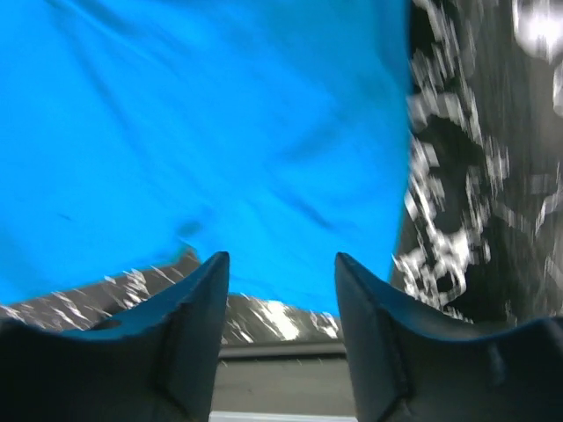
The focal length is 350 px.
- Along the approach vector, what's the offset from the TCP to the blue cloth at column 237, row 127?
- roughly 0.130 m
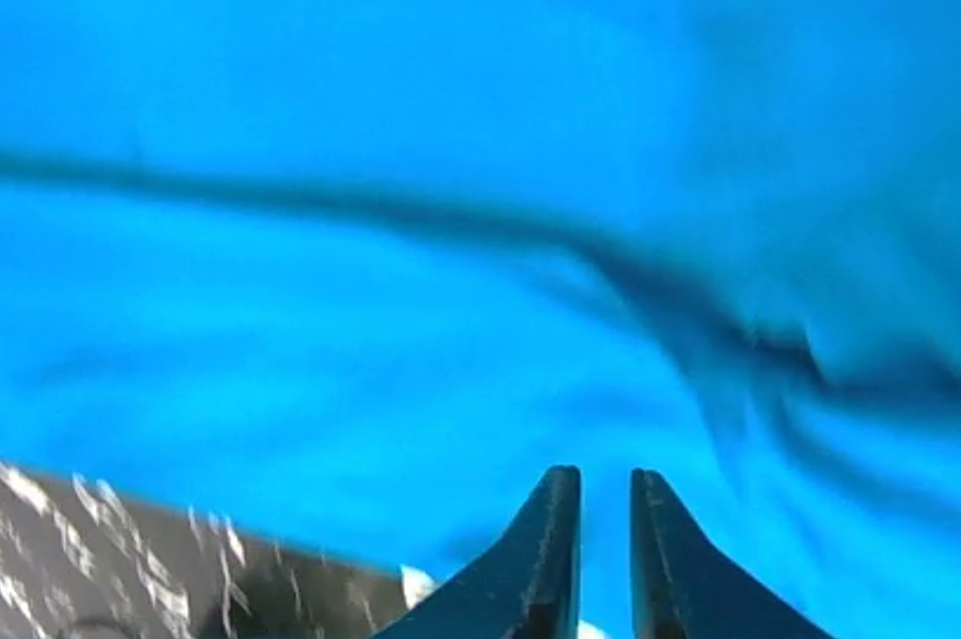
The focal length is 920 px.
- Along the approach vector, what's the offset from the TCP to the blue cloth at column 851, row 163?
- roughly 0.044 m
